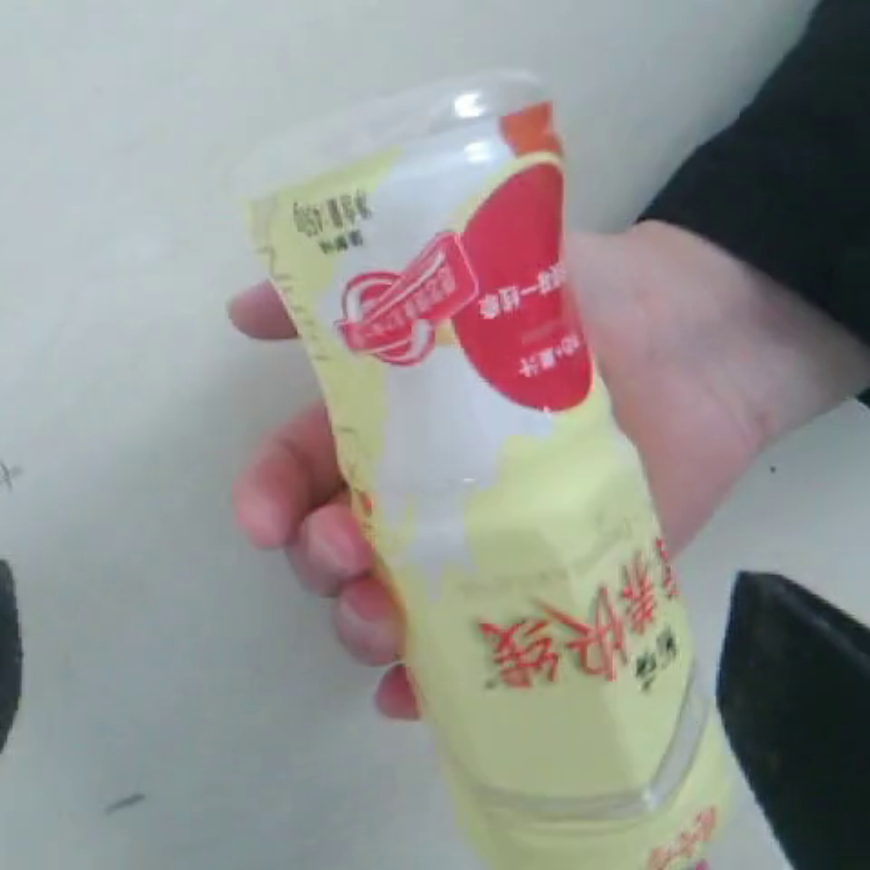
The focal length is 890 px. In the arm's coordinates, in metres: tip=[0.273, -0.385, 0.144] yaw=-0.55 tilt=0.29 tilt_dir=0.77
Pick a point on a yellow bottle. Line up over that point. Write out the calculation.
Yellow bottle: pixel (559, 618)
Going straight down, the gripper lands at: (364, 548)
Gap right in the image ≈ 0.027 m
Gap up in the image ≈ -0.001 m
Image right, in the arm's axes = (cos(yaw), sin(yaw)) = (cos(-0.55), sin(-0.55)) = (0.853, -0.523)
Image up, in the arm's axes = (-sin(yaw), cos(yaw)) = (0.523, 0.853)
Move = gap right × image right + gap up × image up = 0.027 × (0.853, -0.523) + (-0.001) × (0.523, 0.853) = (0.023, -0.015) m
Goal = tip + move = (0.273, -0.385) + (0.023, -0.015) = (0.296, -0.400) m
Distance to move = √(0.023² + (-0.015)²) = 0.027 m
Lined up already (within 0.02 m)? 0.027 ≥ 0.02, so no
